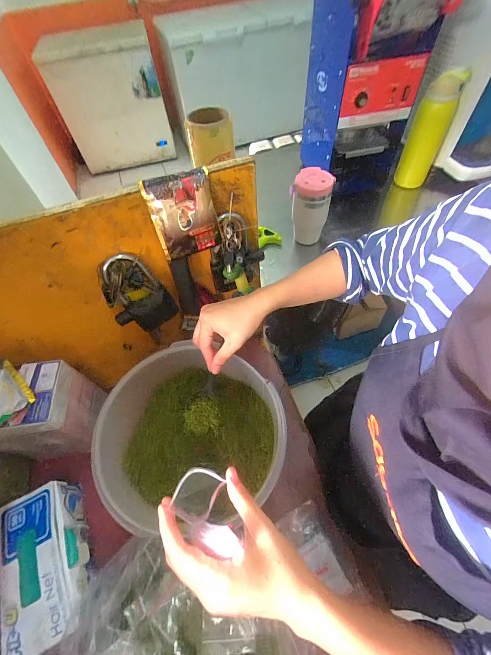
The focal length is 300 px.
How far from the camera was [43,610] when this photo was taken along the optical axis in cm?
41.3

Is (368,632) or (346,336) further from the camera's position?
(346,336)

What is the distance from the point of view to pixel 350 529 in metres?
0.505

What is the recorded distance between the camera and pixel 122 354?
0.618m

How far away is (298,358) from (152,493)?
99.5 cm

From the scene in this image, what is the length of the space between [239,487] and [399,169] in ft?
3.243

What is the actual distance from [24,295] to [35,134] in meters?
2.045

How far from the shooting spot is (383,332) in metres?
1.367

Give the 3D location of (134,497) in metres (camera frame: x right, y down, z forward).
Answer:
(-0.160, 0.246, 0.429)

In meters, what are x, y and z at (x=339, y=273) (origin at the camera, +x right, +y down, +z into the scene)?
(0.132, -0.076, 0.417)

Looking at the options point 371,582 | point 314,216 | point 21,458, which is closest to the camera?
point 371,582

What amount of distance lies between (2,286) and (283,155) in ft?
3.363

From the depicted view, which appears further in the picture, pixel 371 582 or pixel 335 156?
pixel 335 156

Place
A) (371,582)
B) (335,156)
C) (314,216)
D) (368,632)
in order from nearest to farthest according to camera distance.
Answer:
(368,632), (371,582), (314,216), (335,156)

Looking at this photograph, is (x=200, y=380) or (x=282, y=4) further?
(x=282, y=4)

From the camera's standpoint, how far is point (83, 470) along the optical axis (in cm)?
61.2

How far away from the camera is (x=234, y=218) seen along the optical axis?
0.433 meters

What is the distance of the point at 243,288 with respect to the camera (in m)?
0.491

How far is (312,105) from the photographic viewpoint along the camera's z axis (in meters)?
0.860

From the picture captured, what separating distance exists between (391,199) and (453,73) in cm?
31.8

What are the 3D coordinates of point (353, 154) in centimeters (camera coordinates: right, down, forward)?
(29.7, -47.5, 81.5)

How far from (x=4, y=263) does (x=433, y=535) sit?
527 millimetres

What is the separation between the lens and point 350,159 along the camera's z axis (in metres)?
0.823
